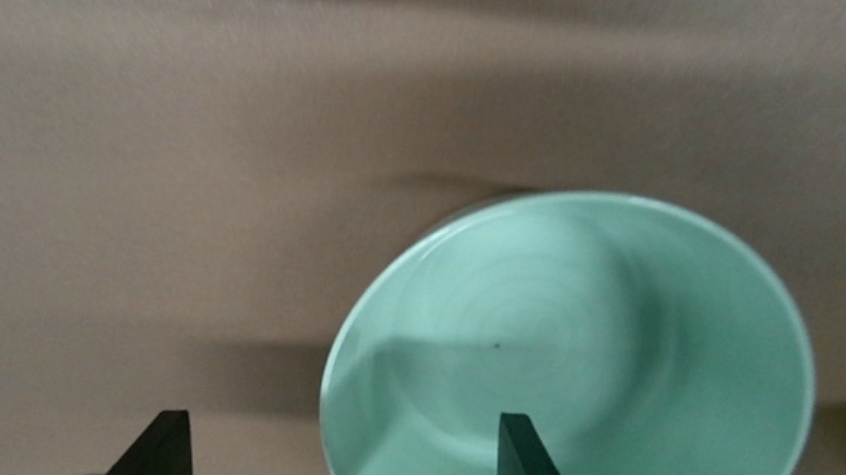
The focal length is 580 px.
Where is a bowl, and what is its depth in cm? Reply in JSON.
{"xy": [570, 347], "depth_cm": 18.3}
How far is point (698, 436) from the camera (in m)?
0.165
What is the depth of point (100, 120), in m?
0.167
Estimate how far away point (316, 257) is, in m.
0.178
